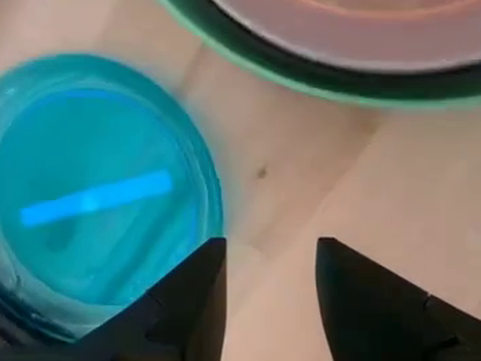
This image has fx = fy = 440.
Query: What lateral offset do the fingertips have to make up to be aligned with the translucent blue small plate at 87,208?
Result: For the translucent blue small plate at 87,208: 9.1 cm left.
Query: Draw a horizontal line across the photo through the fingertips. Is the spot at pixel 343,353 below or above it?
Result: The spot at pixel 343,353 appears below the fingertips in the photo.
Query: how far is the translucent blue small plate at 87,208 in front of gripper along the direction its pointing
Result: Approx. 12.6 cm.
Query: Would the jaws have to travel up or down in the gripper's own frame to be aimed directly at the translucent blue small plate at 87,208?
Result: In the gripper's own frame, pointing straight at the translucent blue small plate at 87,208 requires the gripper to move down.
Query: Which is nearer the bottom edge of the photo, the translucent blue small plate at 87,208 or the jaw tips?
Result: The jaw tips are nearer the bottom of the photo than the translucent blue small plate at 87,208.
